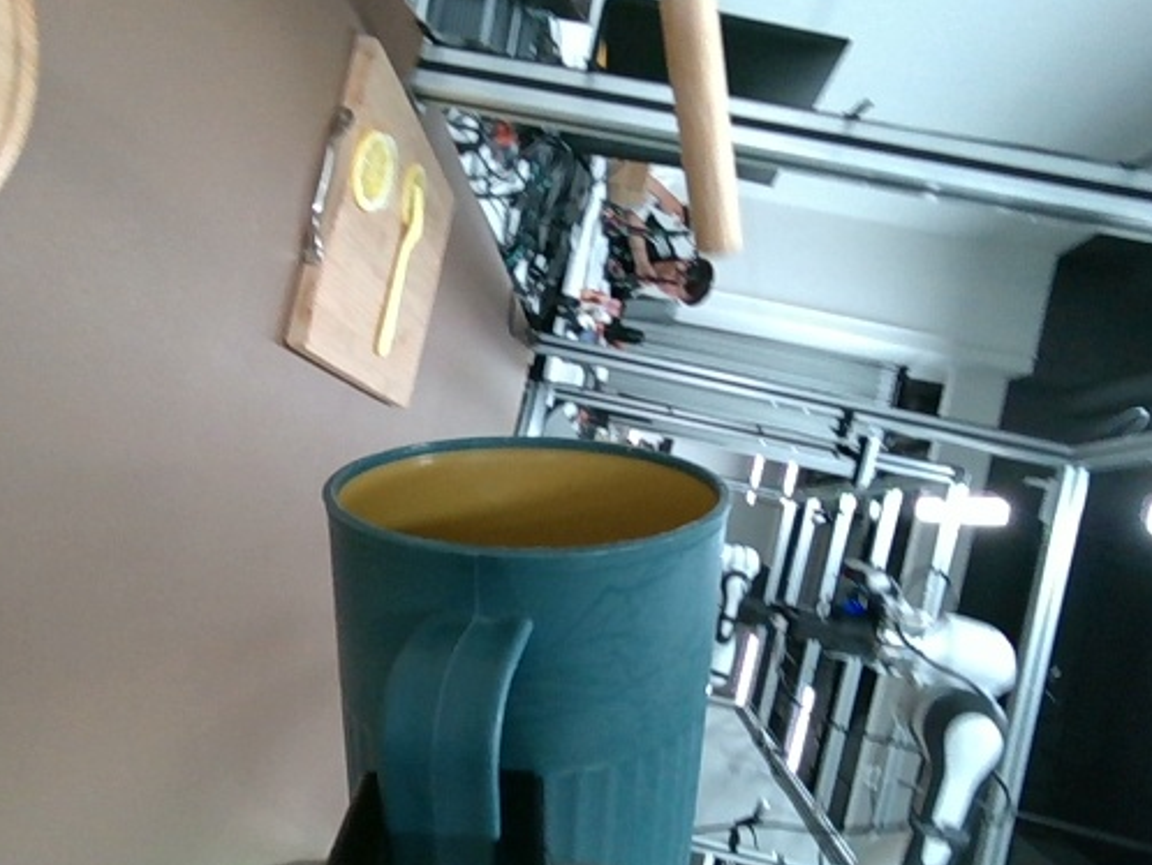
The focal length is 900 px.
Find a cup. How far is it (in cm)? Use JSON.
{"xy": [526, 583], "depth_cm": 13.8}
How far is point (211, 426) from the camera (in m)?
0.566
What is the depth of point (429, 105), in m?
0.848
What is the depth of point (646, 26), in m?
1.224
